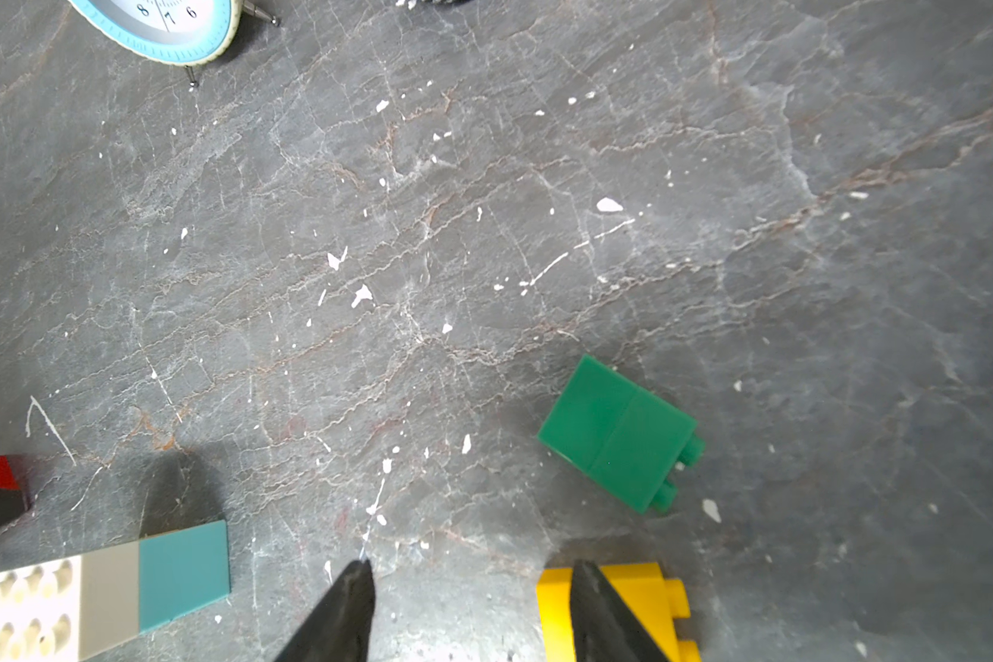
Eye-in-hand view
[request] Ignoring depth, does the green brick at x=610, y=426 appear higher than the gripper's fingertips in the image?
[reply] yes
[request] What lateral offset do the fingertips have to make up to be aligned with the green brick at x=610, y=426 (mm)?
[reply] right: 42 millimetres
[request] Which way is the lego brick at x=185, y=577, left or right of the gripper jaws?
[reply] left
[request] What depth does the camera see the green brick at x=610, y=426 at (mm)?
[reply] 126 millimetres
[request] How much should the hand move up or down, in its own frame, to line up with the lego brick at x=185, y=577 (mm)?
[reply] down: 69 millimetres
